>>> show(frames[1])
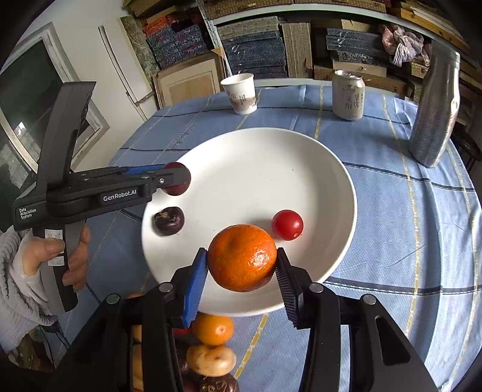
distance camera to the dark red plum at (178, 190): 0.202 metres
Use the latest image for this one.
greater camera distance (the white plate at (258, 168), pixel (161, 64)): pixel (161, 64)
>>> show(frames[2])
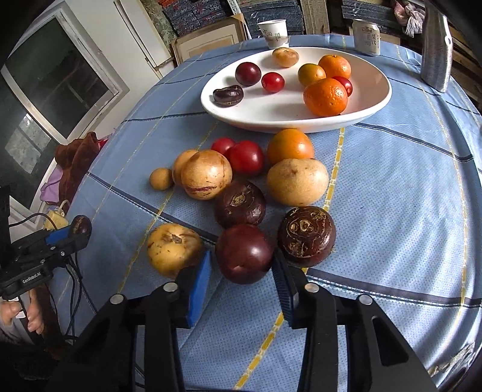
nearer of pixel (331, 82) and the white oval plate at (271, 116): pixel (331, 82)
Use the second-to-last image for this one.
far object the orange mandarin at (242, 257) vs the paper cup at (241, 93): the paper cup
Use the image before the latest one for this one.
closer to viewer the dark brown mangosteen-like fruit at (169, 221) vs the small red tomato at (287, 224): the small red tomato
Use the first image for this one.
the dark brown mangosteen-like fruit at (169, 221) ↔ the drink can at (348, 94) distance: 0.348 metres
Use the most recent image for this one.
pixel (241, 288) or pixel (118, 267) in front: pixel (241, 288)
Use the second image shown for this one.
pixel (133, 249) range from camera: 0.179 metres
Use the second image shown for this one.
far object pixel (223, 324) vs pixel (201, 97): pixel (201, 97)
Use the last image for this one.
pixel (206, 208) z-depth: 0.171 metres
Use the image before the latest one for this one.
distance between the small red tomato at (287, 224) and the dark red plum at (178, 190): 0.124 metres
